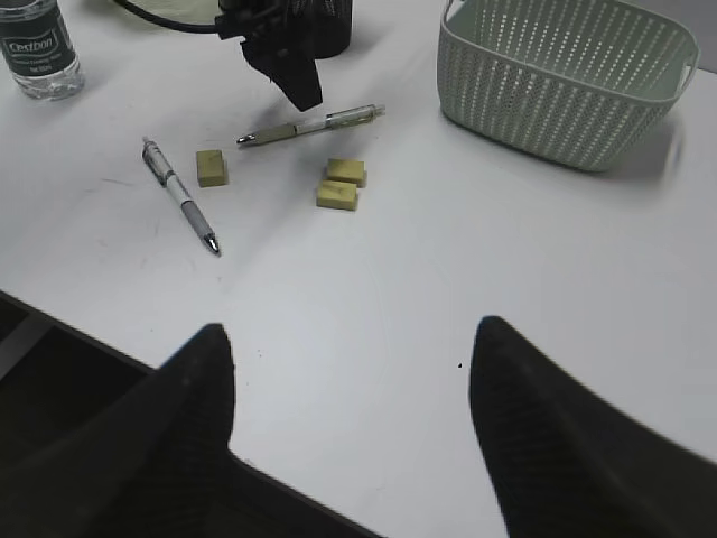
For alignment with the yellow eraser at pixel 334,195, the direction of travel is left.
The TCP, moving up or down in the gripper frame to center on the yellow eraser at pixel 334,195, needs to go 3 in down.
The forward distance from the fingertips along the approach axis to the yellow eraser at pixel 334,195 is 13 in.
